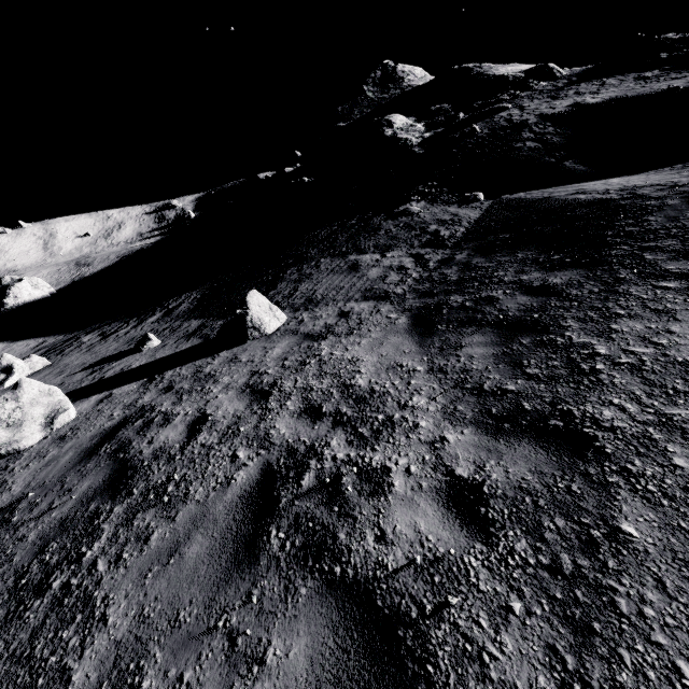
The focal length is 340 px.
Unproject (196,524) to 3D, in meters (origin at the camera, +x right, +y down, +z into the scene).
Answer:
(-1.47, 1.79, 3.41)

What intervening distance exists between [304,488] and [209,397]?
338 cm

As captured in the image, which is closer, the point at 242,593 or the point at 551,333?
the point at 242,593

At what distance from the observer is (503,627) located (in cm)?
201

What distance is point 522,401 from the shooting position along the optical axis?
11.8 ft

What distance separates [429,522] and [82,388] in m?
10.2

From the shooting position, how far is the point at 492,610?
2090 millimetres

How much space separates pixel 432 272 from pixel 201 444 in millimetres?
6771

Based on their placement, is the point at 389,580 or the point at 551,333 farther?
the point at 551,333

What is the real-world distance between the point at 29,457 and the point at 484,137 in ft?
81.9

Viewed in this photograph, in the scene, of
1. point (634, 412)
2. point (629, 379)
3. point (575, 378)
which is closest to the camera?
point (634, 412)

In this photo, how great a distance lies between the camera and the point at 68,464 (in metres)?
5.46

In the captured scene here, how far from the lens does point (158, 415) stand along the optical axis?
6090 millimetres

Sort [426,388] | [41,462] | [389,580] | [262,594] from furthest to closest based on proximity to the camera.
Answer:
[41,462]
[426,388]
[262,594]
[389,580]

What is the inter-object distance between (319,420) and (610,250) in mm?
5715

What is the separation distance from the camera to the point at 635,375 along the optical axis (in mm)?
3318

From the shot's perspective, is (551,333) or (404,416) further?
(551,333)

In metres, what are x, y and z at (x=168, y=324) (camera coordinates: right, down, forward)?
(-7.46, -0.84, 14.59)

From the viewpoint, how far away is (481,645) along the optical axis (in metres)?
1.96

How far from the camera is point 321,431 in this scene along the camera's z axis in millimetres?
4207

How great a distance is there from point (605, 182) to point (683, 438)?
1246cm

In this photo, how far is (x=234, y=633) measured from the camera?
2422mm

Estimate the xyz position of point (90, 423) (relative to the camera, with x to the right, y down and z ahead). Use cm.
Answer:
(-493, 154, 670)
